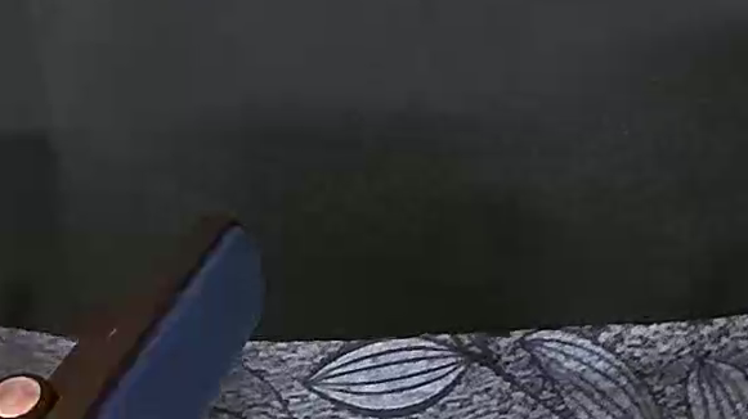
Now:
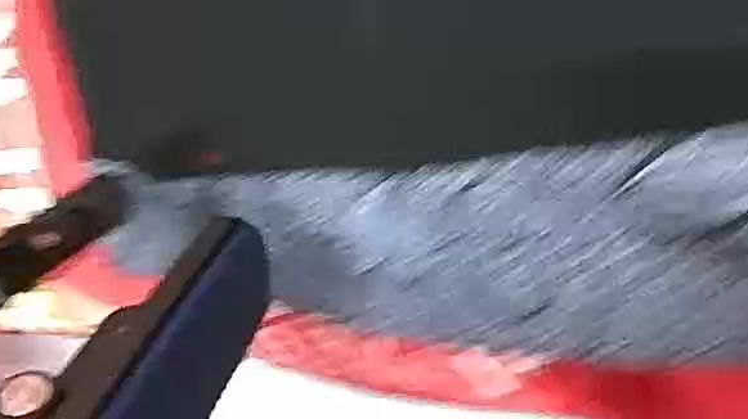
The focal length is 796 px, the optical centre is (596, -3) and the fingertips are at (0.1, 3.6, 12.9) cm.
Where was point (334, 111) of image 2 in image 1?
[31, 278]
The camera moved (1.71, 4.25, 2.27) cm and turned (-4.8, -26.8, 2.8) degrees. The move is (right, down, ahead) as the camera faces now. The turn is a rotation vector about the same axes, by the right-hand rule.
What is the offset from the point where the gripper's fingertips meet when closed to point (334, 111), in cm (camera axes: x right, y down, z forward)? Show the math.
Same point in image 1: (31, 278)
Lens distortion: too large to triangulate
Estimated depth ≈ 24.6 cm
Right of the camera ≈ -8.5 cm
Down from the camera ≈ 3.7 cm
From the fingertips = (right, down, depth) - fingertips = (-8.5, 3.7, 24.6) - (0.1, 3.6, 12.9) = (-8.6, 0.1, 11.7) cm
If I closed now, would that point be between the fingertips? no
